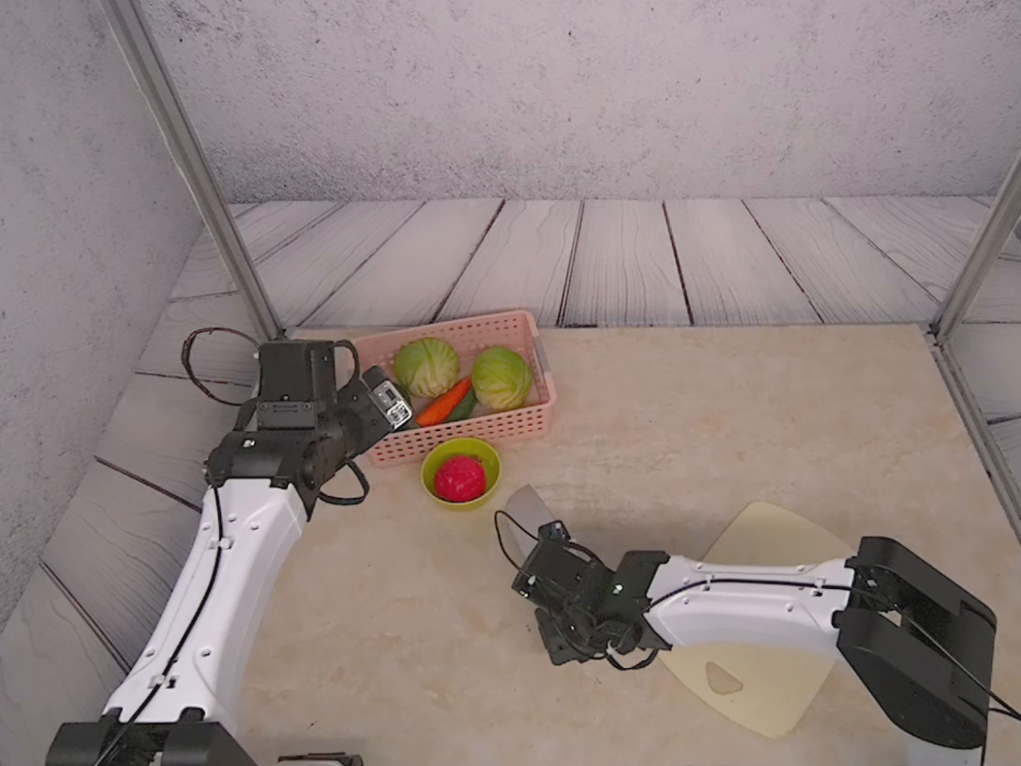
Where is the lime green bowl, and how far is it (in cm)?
(437, 454), 101.6 cm
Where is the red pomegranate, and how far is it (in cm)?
(461, 478), 96.7 cm
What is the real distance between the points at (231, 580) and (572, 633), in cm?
38.4
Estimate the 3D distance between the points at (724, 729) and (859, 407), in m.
0.552
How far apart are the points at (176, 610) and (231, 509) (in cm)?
7.9
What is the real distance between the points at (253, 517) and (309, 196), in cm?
70.3
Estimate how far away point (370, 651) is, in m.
0.882
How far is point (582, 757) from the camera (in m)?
0.804
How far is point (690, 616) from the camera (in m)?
0.575
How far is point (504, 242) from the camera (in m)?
1.137
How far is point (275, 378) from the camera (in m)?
0.604
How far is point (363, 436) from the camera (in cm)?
73.2
